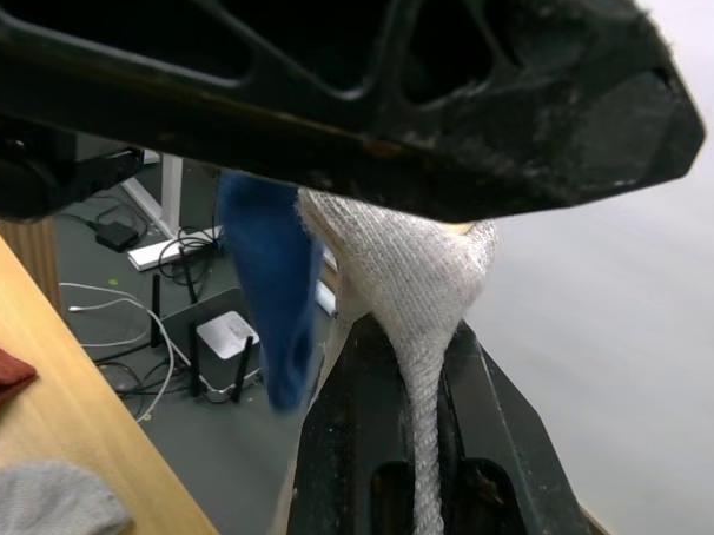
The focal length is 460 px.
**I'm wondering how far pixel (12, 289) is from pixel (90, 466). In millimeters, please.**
About 136 mm

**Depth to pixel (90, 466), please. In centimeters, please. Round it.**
About 22 cm

